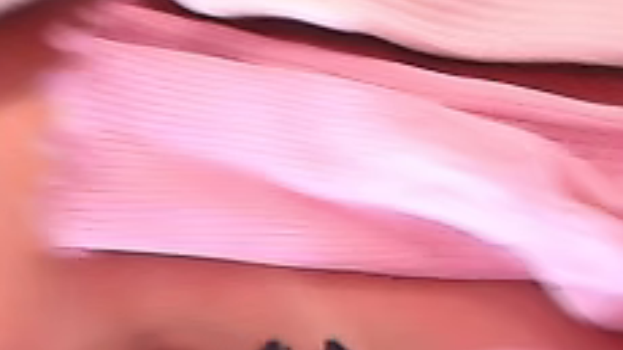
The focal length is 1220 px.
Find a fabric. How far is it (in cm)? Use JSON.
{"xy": [207, 142], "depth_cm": 28.3}
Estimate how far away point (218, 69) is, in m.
0.29
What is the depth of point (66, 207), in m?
0.28
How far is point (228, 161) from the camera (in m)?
0.28
